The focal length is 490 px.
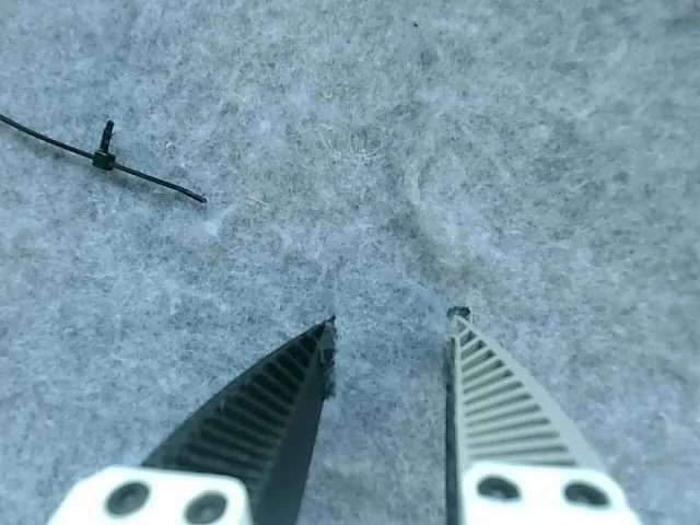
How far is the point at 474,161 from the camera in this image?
0.483 ft

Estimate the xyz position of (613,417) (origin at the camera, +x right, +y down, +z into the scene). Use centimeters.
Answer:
(7.3, 4.4, 13.8)

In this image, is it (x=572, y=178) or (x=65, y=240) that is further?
(x=65, y=240)

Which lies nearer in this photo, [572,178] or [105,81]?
[572,178]

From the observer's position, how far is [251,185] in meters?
0.16

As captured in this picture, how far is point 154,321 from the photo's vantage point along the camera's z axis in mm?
157

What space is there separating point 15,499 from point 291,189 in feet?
0.45

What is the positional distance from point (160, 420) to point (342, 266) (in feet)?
0.24

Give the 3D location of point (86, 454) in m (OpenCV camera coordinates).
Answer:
(-0.084, 0.062, 0.158)

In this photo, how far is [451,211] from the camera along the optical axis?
146mm

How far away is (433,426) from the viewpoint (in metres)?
0.14

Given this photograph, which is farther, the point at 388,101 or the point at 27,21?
the point at 27,21

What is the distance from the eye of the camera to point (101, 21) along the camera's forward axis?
172 millimetres

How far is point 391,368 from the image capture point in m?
0.15

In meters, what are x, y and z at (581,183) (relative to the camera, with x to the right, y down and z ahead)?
(0.067, -0.022, 0.143)

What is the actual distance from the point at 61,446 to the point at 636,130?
0.658 feet

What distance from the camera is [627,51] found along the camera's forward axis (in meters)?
0.14

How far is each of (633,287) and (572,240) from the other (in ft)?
0.07

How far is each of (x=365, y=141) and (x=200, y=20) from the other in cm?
7.2

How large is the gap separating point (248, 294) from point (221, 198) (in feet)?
0.10

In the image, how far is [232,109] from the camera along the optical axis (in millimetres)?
159
